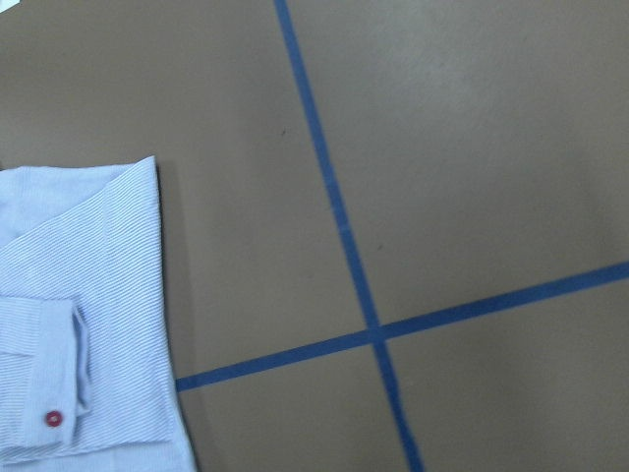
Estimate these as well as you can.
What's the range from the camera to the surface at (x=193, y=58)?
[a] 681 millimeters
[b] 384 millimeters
b
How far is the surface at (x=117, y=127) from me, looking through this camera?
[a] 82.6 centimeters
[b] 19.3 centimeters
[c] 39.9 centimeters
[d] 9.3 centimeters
c
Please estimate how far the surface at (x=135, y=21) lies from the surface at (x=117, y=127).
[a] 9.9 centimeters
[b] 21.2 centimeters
a
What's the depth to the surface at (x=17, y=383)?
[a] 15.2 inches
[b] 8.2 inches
a
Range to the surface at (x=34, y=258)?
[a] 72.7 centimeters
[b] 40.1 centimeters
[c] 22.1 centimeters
b
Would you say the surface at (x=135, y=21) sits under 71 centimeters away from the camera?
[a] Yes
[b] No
a
